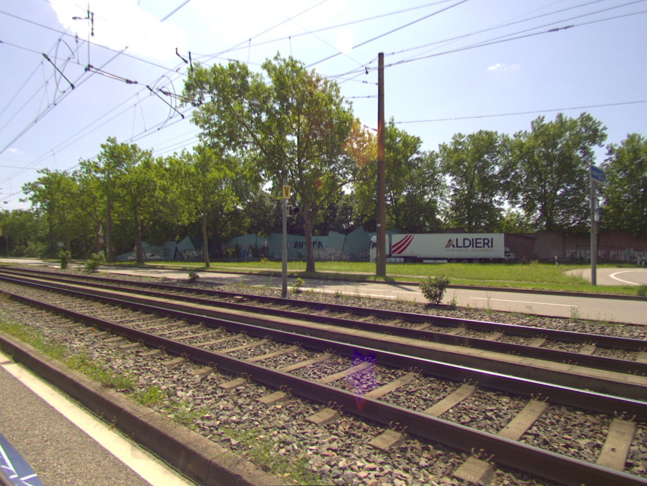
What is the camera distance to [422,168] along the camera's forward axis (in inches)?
2328

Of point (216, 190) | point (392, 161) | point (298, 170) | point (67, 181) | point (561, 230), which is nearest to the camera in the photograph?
point (298, 170)

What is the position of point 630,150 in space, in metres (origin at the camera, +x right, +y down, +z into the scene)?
(35.59, -10.47, 47.52)

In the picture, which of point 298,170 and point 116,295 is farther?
point 298,170

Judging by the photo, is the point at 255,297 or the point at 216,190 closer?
the point at 255,297

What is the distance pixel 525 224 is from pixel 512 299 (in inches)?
1887

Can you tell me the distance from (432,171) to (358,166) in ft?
118

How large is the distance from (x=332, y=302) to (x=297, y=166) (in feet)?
47.8

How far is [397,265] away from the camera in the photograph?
5256 cm

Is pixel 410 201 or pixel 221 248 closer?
pixel 410 201

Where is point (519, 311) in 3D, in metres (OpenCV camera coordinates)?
(4.70, 1.59, 9.79)

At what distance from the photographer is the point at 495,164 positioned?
173 feet

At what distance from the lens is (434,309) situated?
9.42m

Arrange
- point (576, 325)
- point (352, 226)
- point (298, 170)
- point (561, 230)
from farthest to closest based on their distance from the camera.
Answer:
point (352, 226) > point (561, 230) > point (298, 170) > point (576, 325)

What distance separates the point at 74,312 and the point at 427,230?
5033 cm

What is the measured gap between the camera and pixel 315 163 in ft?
94.4

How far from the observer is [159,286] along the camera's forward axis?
16.9 meters

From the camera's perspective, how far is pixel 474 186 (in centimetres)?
5986

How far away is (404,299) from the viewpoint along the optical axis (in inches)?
488

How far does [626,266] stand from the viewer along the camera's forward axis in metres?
41.1

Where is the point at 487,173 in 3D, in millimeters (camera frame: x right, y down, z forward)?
(20787, -8576, 51747)

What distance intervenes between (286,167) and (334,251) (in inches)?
1316

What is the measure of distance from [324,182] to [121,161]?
22.1 meters
